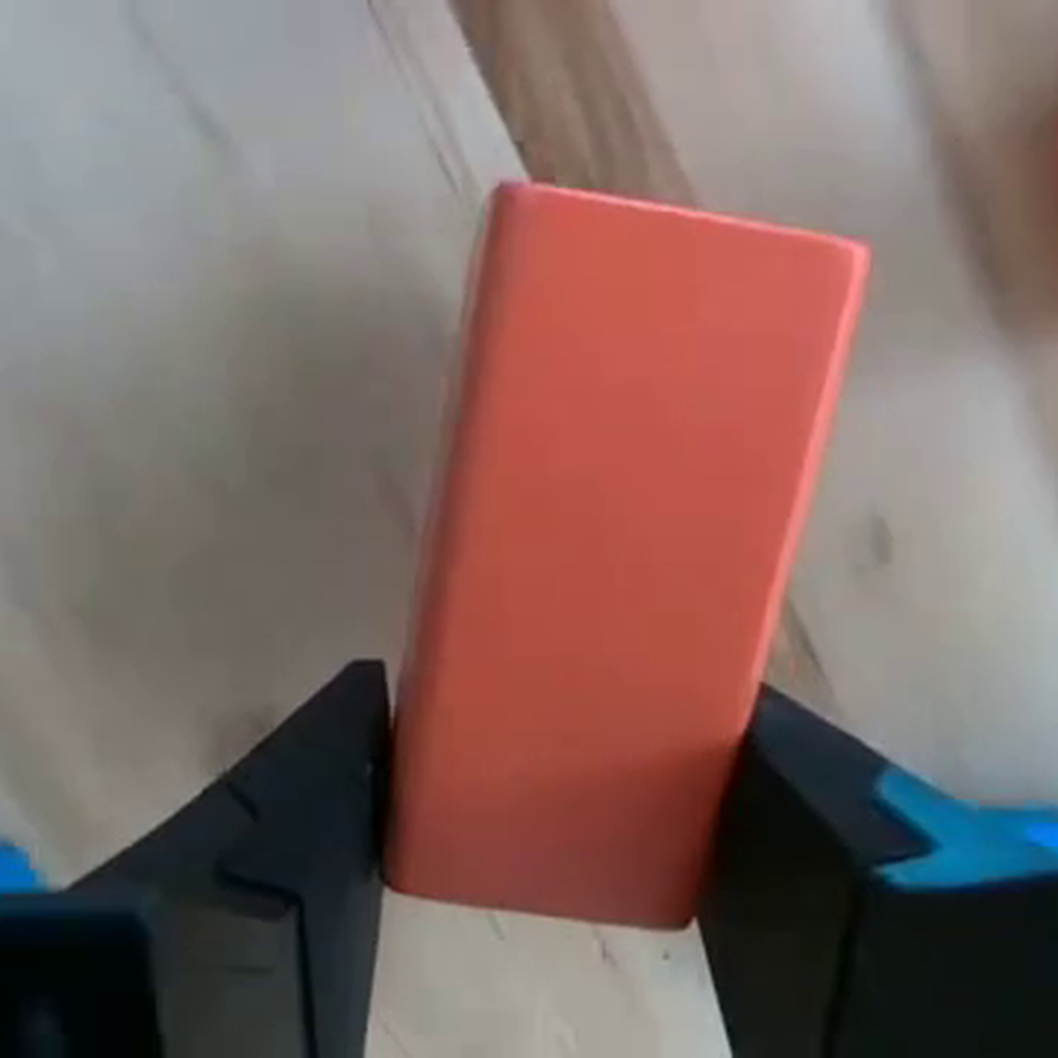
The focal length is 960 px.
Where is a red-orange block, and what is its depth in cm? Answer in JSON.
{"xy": [659, 321], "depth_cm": 7.2}
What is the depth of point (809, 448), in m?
0.073
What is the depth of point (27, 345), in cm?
12.1
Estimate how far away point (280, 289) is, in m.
0.119
